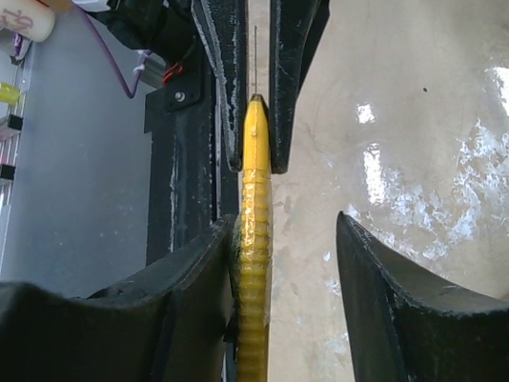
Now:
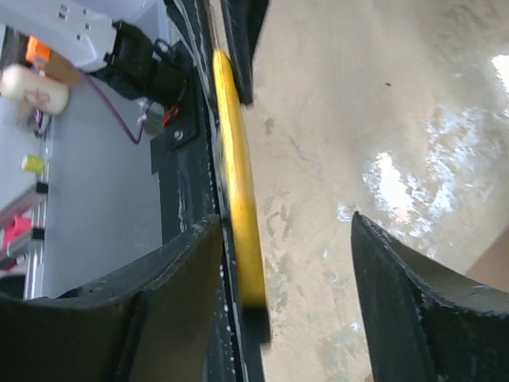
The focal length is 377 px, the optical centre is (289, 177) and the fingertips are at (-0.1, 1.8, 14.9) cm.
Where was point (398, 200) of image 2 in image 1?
[416, 217]
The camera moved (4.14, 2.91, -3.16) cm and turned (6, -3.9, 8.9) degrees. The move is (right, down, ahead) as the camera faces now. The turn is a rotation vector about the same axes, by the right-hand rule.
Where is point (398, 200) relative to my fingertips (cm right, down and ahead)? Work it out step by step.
Same point in image 1: (416, 217)
Lens distortion: small
Without the rotation = (416, 217) rotated by (-6, 3.9, -8.9) degrees = (455, 236)
Disparity in x = 455 − 398 = 57 px
Pixels from centre = 455 − 289 = 166 px
Depth = (focal length × move right − pixels from centre × move ahead) ÷ disparity = (377 × 4.14 − 166 × (-3.16)) ÷ 57 = (1560.78 − (-524.56)) ÷ 57 = 2085.34 ÷ 57 = 36.6 cm
Right of the camera = (x − centre x) × depth ÷ focal length = (398 − 289) × 36.6 ÷ 377 = 10.6 cm
Down from the camera = (y − centre y) × depth ÷ focal length = (200 − 177) × 36.6 ÷ 377 = 2.2 cm
From the fingertips = (right, down, depth) − fingertips = (10.6, 2.2, 36.6) − (-0.1, 1.8, 14.9) = (10.7, 0.4, 21.7) cm
Would closing now pinch that exact spot? no
